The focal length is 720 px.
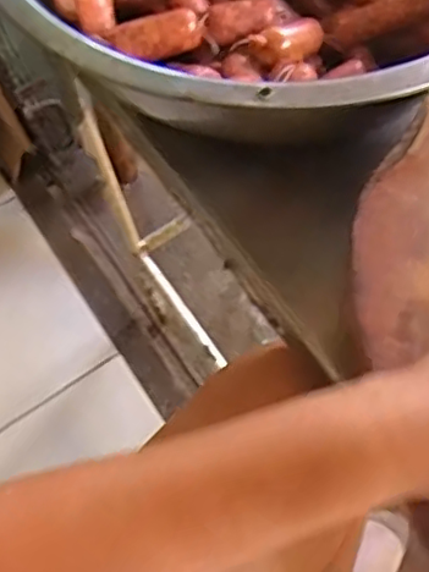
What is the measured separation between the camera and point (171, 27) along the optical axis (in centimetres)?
55.1

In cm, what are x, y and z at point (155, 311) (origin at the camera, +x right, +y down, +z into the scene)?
(-9.8, 4.1, 125.7)

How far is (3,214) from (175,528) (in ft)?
3.692

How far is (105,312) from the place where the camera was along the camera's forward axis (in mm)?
1361

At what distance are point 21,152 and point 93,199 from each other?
0.528ft

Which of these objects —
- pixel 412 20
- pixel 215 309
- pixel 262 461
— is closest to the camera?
pixel 262 461

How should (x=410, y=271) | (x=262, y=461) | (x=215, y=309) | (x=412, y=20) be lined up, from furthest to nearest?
(x=215, y=309) → (x=412, y=20) → (x=410, y=271) → (x=262, y=461)

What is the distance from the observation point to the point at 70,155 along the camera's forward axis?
4.379 feet

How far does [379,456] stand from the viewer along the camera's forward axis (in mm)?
280

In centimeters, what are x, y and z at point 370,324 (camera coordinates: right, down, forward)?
(8.5, 2.1, 38.9)

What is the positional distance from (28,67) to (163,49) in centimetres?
75.4

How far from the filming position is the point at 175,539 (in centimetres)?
31.9

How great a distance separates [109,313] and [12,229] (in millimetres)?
234

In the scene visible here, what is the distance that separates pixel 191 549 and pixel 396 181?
240mm

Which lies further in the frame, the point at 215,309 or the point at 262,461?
the point at 215,309

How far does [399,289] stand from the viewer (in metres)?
0.392

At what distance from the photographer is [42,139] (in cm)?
132.2

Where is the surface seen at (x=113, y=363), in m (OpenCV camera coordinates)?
(-0.160, 0.122, 1.193)

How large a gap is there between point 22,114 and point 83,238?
242 mm

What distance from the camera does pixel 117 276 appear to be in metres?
1.342

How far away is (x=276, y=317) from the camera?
518 mm

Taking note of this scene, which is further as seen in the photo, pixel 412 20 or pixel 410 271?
pixel 412 20
